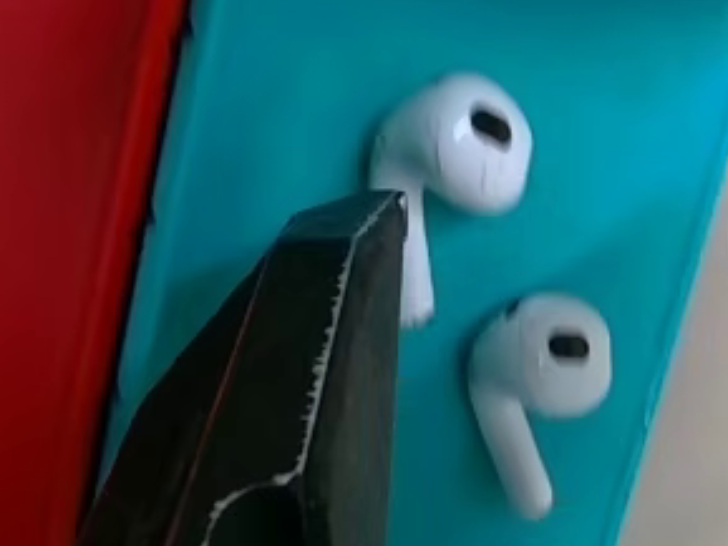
The point at column 66, row 267 is at a depth of 11 cm.
The distance between the camera and the point at column 517, row 456 comes out to 13 cm.
Seen from the camera, the point at column 207, row 411 lies at a depth of 7 cm.
In camera coordinates, the point at column 253, row 290 has a depth of 8 cm.
The z-distance from the camera to the point at column 469, row 212 is 11 cm.
The estimated depth of the point at column 132, row 388 from the camera is 10 cm.
The estimated distance from the point at column 66, row 267 to the point at column 202, row 152 is 2 cm.
The distance between the lens and the point at column 202, row 152 is 10 cm.
